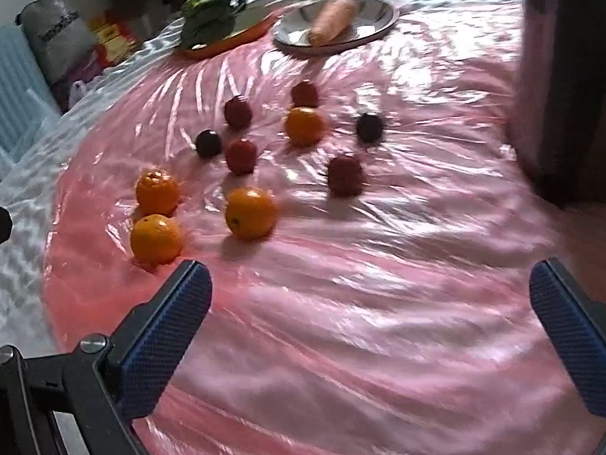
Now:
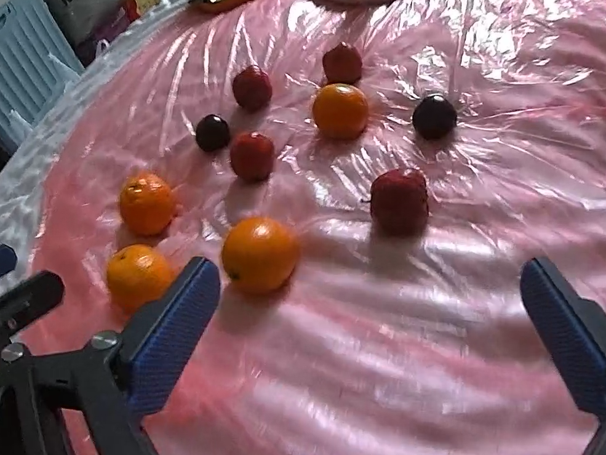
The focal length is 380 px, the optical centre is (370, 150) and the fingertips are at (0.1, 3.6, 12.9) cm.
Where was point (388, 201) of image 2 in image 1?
[337, 174]
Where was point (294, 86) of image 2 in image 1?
[269, 112]
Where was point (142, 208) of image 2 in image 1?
[157, 192]
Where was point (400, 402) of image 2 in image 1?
[349, 284]
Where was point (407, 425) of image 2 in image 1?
[355, 298]
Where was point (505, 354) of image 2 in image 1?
[416, 256]
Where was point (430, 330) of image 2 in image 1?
[367, 244]
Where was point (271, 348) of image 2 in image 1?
[260, 266]
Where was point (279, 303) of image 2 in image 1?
[265, 241]
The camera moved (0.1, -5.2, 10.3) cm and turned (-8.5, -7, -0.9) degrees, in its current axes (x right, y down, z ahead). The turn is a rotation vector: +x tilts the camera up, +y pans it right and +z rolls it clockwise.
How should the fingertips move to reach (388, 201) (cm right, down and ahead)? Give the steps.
In image 1: (337, 174)
Lens distortion: small
With the camera's turn undone = (337, 174) rotated by (8.5, 7, 0.9) degrees = (384, 117)
Shift in y = 117 - 201 = -84 px
Pixels from centre = 117 - 150 = -33 px
Depth = (focal length * move down - pixels from centre * move ahead) / shift = (380 * (-5.2) - (-33) * 10.3) / (-84) = (-1976 - (-339.9)) / (-84) = -1636.1 / (-84) = 19.5 cm
Right of the camera = (x - centre x) * depth / focal length = (388 - 370) * 19.5 / 380 = 0.9 cm
Down from the camera = (y - centre y) * depth / focal length = (201 - 150) * 19.5 / 380 = 2.6 cm
From the fingertips = (right, down, depth) - fingertips = (0.9, 2.6, 19.5) - (0.1, 3.6, 12.9) = (0.8, -1.0, 6.6) cm
Between the fingers? no
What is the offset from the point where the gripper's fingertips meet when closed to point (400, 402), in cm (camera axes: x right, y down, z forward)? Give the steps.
In image 1: (349, 284)
Lens distortion: too large to triangulate
Depth ~ 12.8 cm
Right of the camera ~ 1.2 cm
Down from the camera ~ 10.1 cm
From the fingertips = (right, down, depth) - fingertips = (1.2, 10.1, 12.8) - (0.1, 3.6, 12.9) = (1.1, 6.5, -0.1) cm
Between the fingers? no
